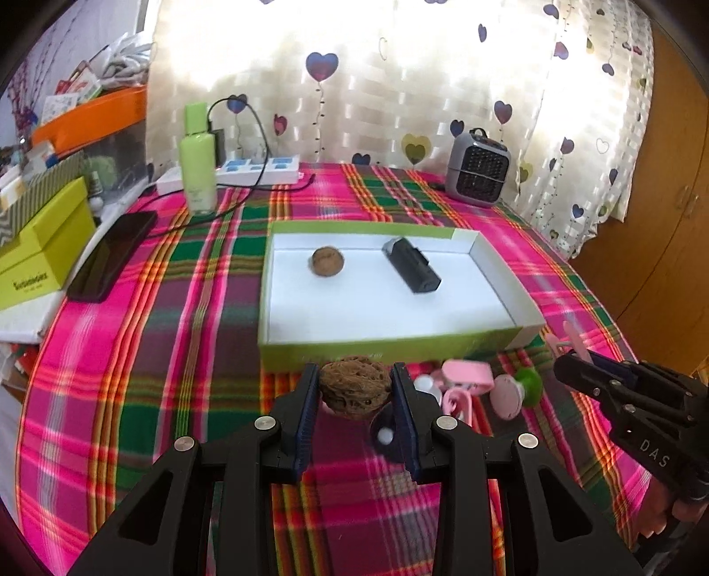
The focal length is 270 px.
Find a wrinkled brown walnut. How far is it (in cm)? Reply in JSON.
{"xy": [355, 384], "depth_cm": 10.2}
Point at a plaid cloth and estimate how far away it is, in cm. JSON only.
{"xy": [149, 367], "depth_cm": 16.2}
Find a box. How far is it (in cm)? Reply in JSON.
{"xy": [363, 310], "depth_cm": 23.2}
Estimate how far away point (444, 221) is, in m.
0.376
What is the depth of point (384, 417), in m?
0.153
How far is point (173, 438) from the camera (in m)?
0.132
